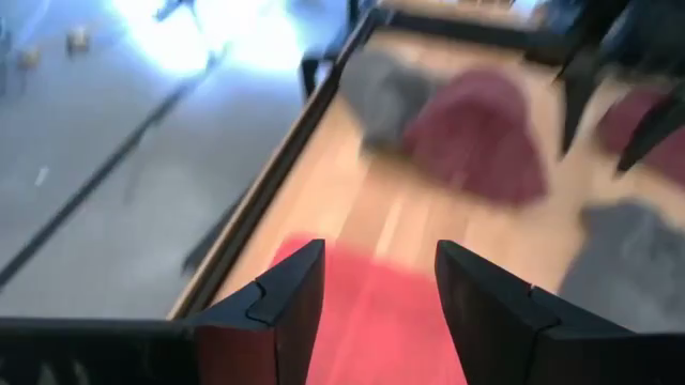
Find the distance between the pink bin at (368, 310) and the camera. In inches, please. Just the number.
14.2
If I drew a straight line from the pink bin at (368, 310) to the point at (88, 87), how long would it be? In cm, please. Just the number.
235.4
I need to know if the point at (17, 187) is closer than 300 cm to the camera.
Yes.
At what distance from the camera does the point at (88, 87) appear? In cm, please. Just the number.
199.4
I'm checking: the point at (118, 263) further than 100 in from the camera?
No.
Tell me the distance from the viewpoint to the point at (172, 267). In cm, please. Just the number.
131.1
